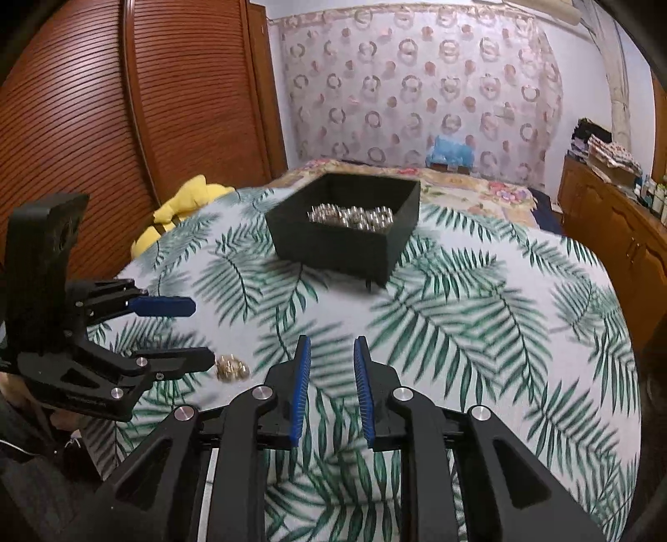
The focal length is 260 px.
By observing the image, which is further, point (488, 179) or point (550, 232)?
point (488, 179)

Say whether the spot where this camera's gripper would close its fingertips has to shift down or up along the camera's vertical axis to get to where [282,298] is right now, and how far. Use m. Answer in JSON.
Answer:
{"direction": "up", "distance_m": 0.020}

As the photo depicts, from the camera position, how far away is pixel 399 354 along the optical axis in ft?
0.578

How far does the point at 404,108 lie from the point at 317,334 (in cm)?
207.3

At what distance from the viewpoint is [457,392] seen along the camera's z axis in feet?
0.478

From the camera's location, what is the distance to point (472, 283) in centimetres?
21.7

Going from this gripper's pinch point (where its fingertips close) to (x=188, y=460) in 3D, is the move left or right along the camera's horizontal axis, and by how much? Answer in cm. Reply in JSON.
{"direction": "left", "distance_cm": 3.9}

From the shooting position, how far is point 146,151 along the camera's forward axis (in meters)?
0.689

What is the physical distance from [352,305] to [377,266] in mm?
40

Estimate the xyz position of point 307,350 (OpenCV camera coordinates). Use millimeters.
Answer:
(-11, 30, 109)

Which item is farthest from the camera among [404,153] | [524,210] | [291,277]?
[404,153]

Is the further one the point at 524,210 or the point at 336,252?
the point at 524,210

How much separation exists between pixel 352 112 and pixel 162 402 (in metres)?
2.247

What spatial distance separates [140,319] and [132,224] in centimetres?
80.3

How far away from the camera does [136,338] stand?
0.697ft

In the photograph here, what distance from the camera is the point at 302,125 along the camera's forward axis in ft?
6.703

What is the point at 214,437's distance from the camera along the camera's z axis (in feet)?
0.202

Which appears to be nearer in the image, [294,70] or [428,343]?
[428,343]

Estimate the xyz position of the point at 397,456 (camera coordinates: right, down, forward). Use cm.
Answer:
(3.9, 10.3, 12.2)

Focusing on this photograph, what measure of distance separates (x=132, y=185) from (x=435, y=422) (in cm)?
110.0

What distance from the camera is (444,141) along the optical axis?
1663 mm

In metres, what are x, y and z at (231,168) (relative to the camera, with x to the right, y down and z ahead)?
(-0.503, -0.564, 1.135)

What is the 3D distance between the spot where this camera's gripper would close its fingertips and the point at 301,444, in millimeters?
68

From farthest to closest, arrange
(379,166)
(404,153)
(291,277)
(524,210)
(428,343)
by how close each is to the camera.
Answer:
(379,166) > (404,153) > (524,210) > (291,277) > (428,343)

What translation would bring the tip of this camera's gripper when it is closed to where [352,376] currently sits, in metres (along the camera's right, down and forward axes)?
(0.013, 0.029, 0.039)

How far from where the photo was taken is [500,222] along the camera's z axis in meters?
0.290

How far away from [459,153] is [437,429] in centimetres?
209.2
